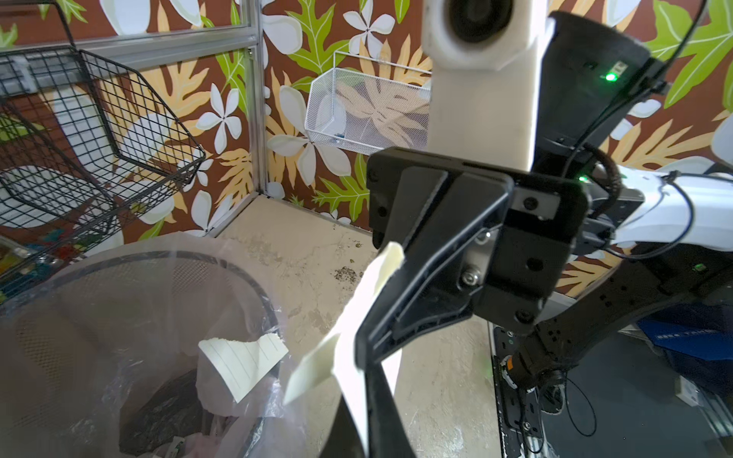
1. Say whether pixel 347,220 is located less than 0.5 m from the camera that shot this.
No
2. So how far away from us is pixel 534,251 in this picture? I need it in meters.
0.114
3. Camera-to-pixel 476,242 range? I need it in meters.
0.109
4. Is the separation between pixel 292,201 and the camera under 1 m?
Yes
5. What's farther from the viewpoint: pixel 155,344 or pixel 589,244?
pixel 155,344
